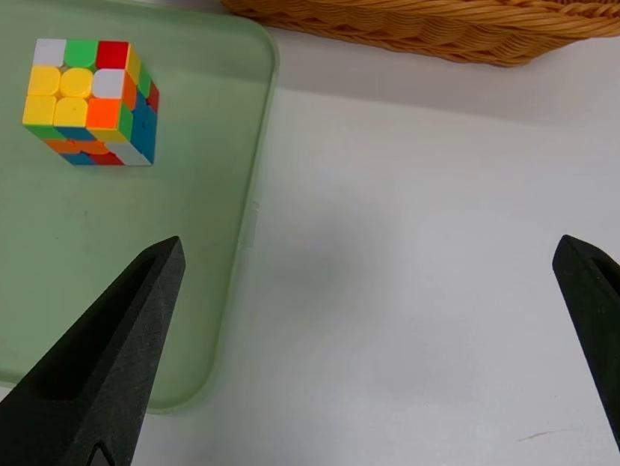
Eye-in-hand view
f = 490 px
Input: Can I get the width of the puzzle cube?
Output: 3.0 inches
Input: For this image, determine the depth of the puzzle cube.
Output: 10.7 inches
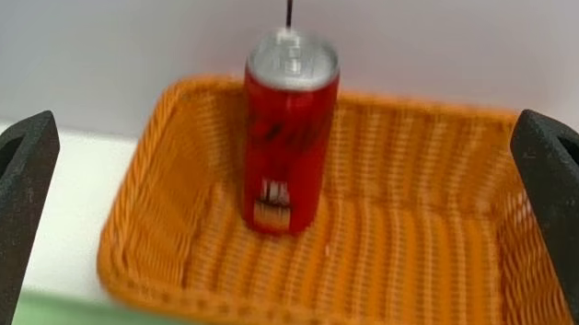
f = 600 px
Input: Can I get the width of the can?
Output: 2.0 inches
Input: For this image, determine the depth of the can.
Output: 13.7 inches
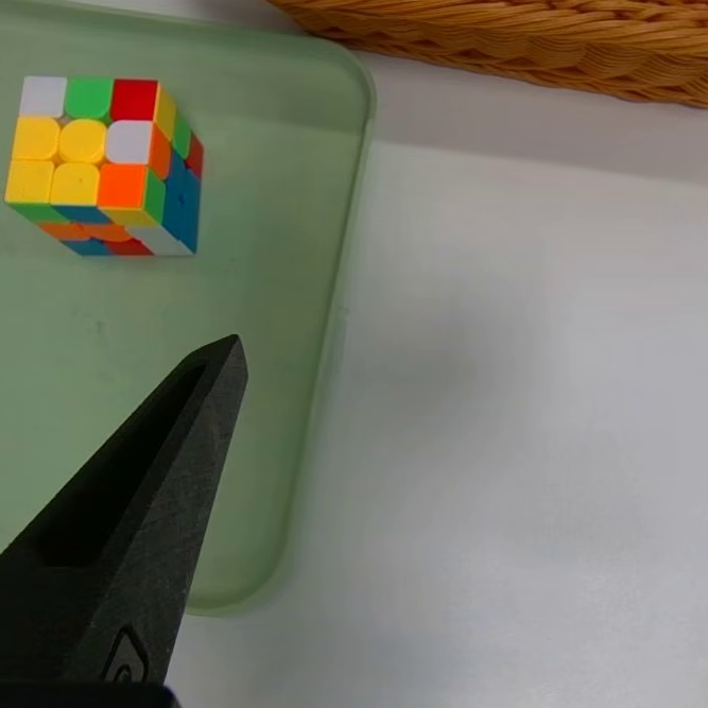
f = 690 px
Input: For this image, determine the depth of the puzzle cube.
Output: 10.6 inches
